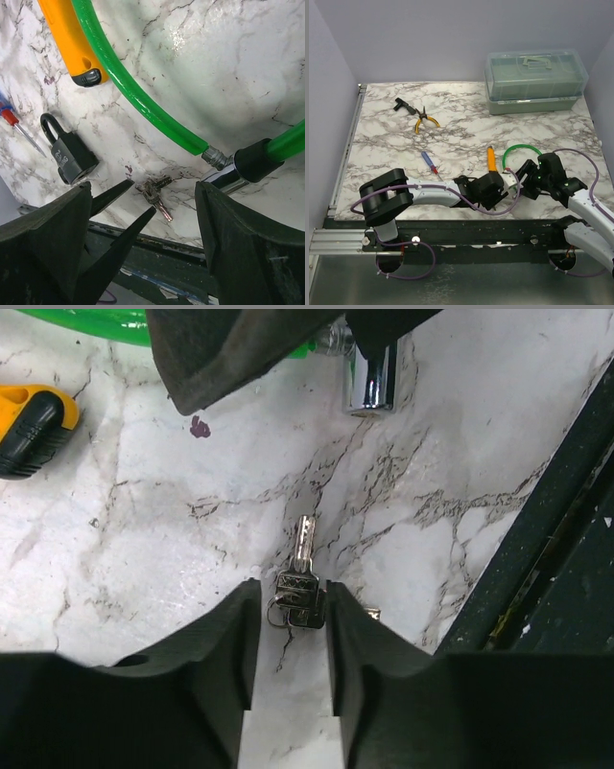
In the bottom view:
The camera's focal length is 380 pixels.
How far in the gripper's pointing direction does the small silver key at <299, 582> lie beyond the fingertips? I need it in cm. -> 1.0 centimeters in the pointing direction.
